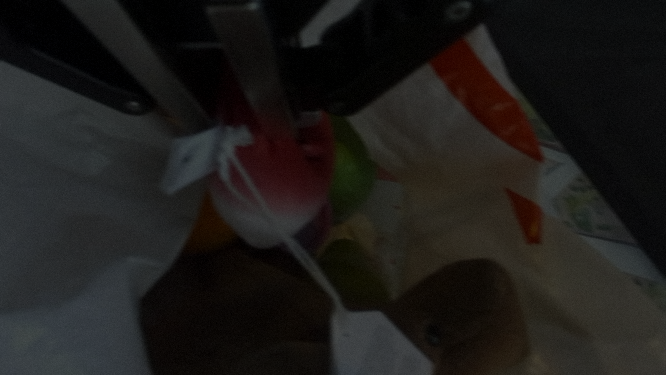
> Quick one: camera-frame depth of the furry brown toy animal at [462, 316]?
0.128 m.
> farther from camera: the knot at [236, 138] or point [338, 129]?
Point [338, 129].
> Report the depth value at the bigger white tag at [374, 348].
0.111 m.
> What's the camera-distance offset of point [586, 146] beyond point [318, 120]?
0.807 m.
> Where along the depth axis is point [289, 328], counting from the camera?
0.148 m.
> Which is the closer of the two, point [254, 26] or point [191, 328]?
Point [254, 26].
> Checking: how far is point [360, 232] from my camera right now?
0.296 m.
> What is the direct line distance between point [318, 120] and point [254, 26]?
0.060 m.
